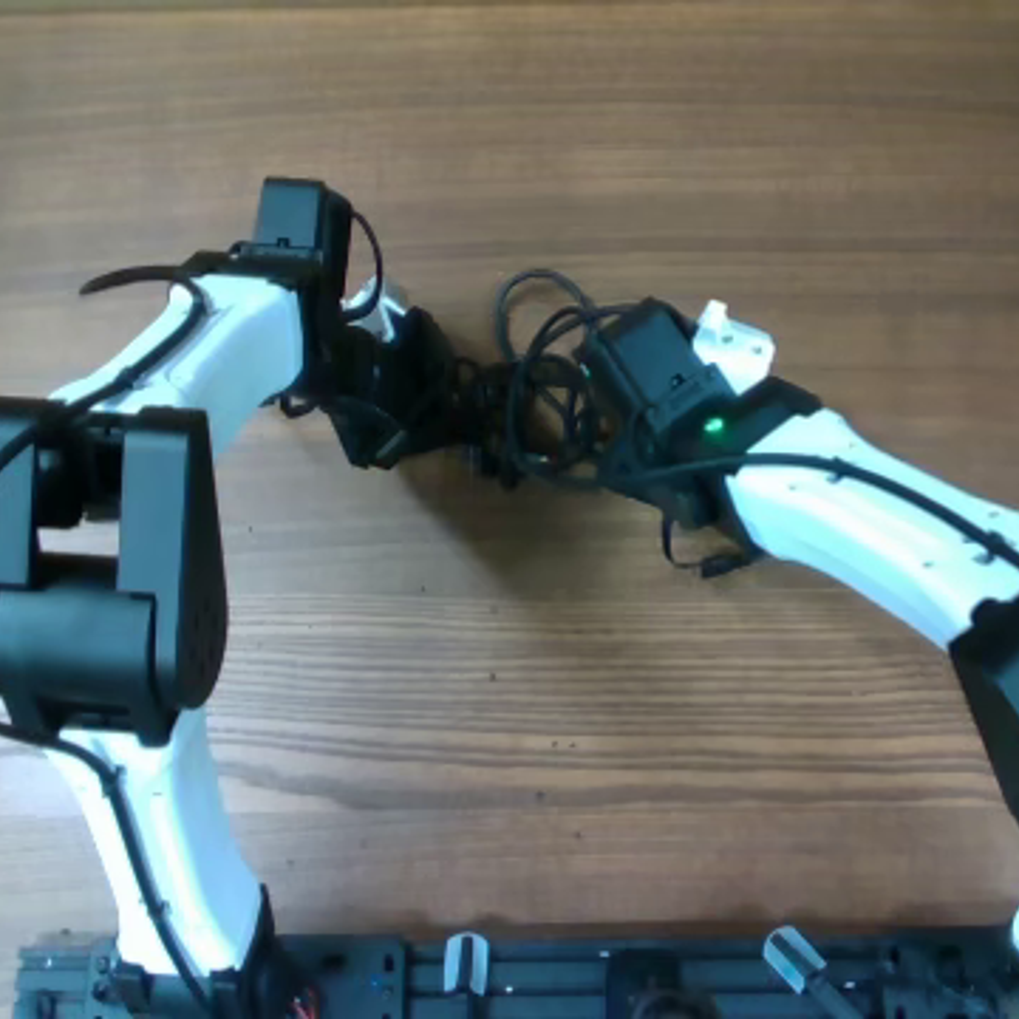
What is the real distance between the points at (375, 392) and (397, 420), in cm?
3.2
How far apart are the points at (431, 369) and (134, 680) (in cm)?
37.3
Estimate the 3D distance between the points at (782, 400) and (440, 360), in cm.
27.9
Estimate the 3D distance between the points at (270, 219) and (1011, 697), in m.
0.53
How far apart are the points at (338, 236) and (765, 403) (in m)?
0.32
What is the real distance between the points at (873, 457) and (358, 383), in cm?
36.4
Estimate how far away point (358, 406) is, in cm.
83.0
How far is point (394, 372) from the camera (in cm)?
83.9
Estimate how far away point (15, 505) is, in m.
0.51
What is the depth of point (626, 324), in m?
0.69
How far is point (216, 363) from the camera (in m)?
0.60
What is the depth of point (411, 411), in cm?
84.9
